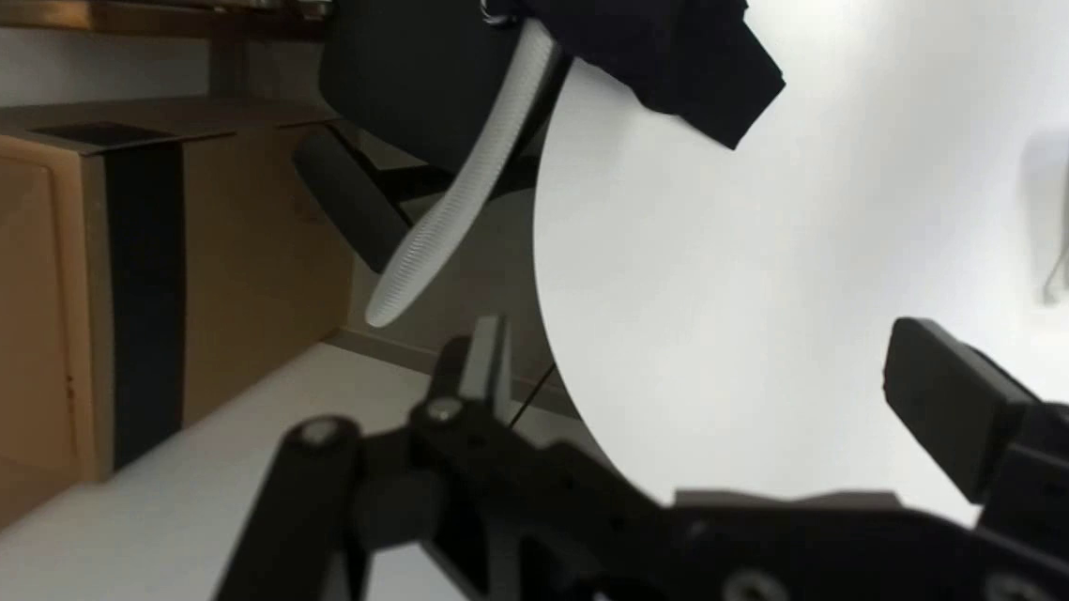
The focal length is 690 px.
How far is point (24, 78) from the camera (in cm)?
117.4
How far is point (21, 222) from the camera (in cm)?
91.5
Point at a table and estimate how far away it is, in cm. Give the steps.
Pixel: (695, 253)
Edges: (535, 223), (1057, 223)
Apparent span = 1057 - 535 = 522 px
True span: about 54.7 cm
Depth = focal length * true span / apparent span = 690 * 54.7 / 522 = 72.3 cm
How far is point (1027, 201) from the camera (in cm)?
68.7
